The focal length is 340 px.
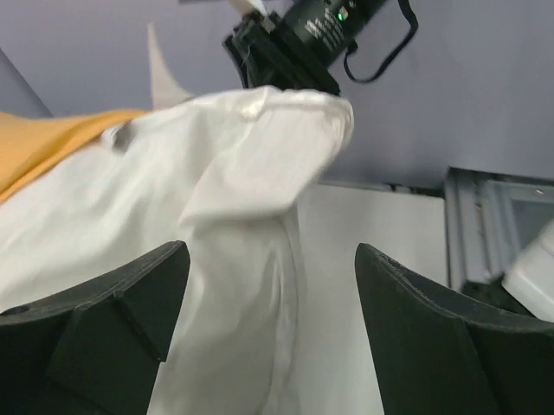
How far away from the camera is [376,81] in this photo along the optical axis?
0.446 metres

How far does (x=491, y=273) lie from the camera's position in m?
0.422

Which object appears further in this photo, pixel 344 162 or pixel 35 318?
pixel 344 162

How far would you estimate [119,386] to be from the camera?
0.288 feet

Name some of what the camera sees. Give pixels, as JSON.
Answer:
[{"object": "pillow", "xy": [216, 190]}]

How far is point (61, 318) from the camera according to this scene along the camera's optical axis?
65 mm

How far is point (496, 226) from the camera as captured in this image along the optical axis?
1.524ft

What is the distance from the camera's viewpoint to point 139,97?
579mm

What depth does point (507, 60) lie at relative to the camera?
1.267 feet

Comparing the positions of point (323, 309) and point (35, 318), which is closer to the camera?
point (35, 318)

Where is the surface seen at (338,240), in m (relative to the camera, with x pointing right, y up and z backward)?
(0.080, -0.042, -0.476)

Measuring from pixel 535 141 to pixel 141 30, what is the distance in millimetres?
568

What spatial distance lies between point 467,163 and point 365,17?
0.338 meters

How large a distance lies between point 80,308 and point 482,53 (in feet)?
1.529

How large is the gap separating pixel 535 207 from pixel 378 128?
0.250m

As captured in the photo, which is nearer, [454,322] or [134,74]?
[454,322]

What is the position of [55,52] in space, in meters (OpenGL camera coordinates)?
(-0.367, 0.259, -0.546)

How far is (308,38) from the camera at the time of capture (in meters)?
0.249
